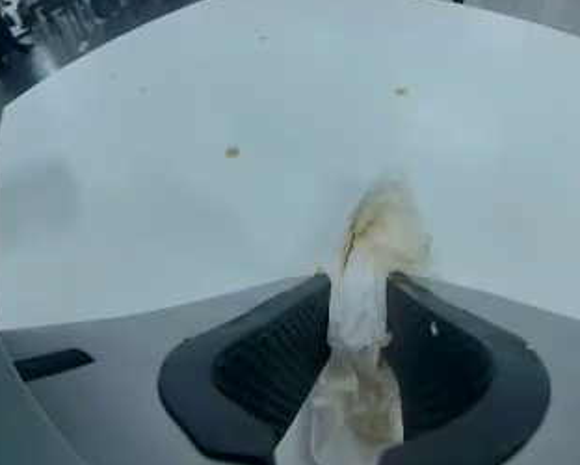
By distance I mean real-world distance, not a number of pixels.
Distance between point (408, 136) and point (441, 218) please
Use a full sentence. A string stretched from point (408, 136) to point (441, 218) would measure 64 mm.
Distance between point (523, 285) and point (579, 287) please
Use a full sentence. A string stretched from point (523, 285) to point (579, 287) would measure 30 mm.
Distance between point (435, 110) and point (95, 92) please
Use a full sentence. A string stretched from point (435, 110) to point (95, 92) would measure 377 mm.
